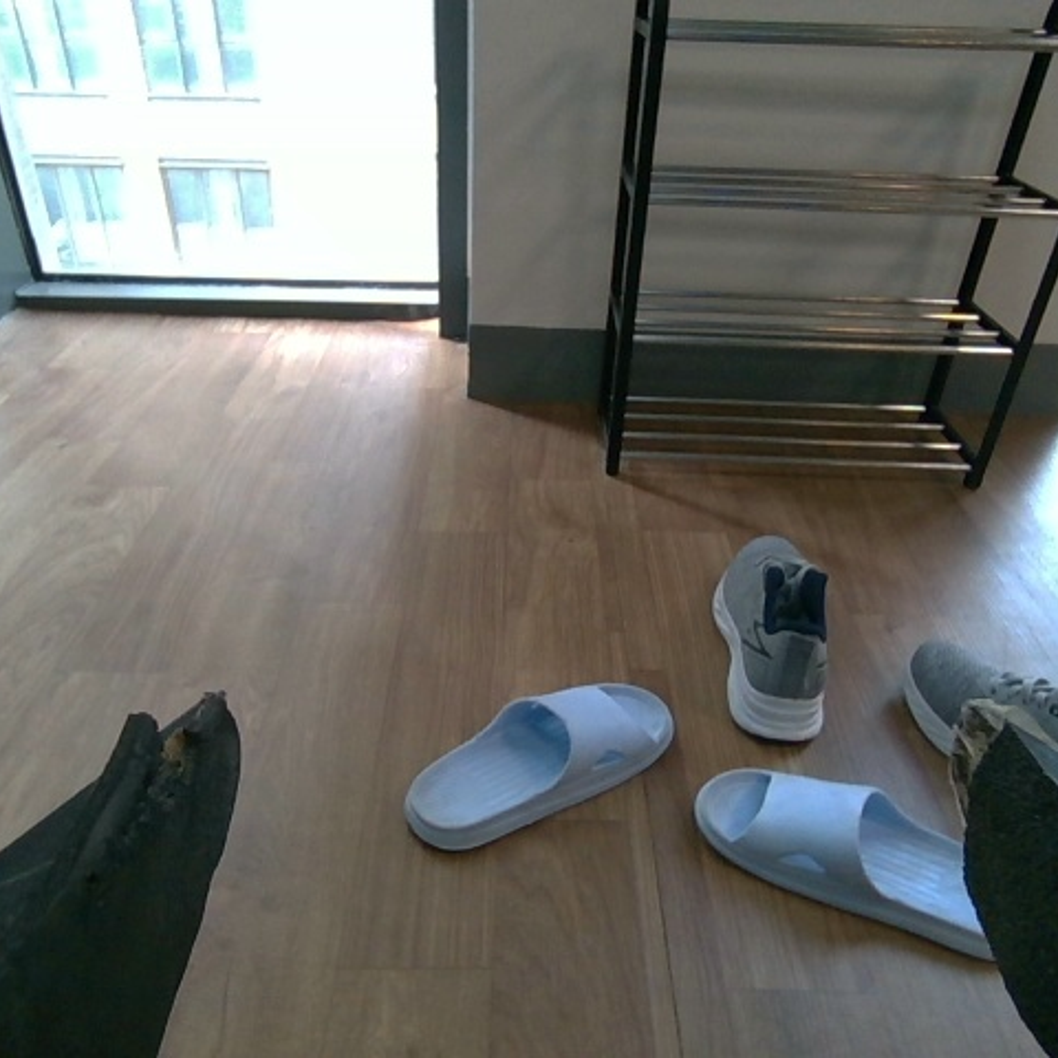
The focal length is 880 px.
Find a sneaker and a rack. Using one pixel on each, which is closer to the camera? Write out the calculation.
Sneaker: at (770, 594), depth ≈ 74.0 cm
Rack: at (898, 435), depth ≈ 120.6 cm
Comparison: 74.0 < 120.6
Closer to the camera: sneaker
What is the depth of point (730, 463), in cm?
114.5
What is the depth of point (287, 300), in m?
1.638
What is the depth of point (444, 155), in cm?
137.7
